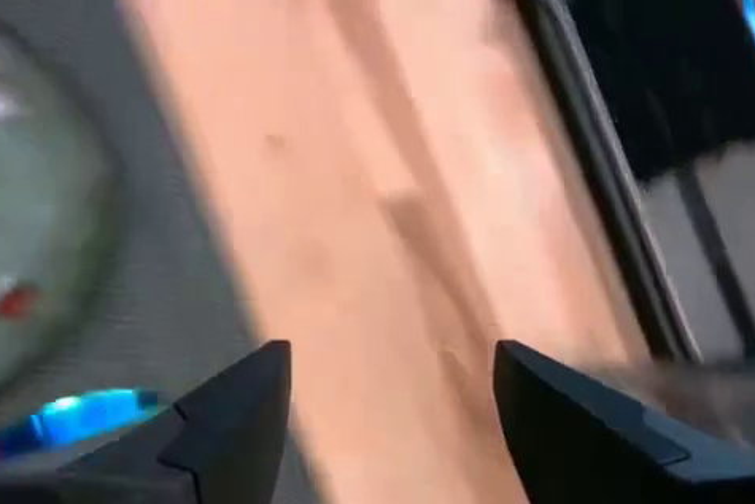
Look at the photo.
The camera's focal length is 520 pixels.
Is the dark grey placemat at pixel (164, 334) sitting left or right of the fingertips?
Left.

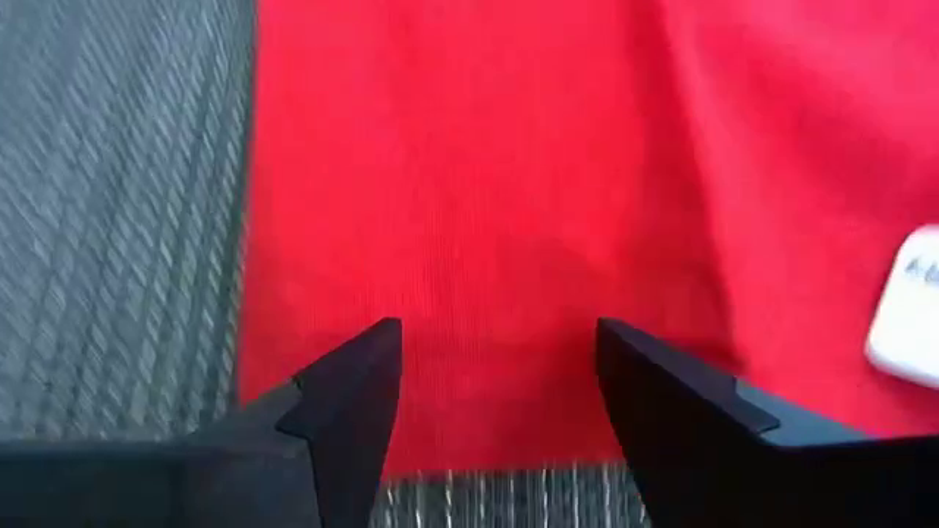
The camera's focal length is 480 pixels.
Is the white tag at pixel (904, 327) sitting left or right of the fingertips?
Right.

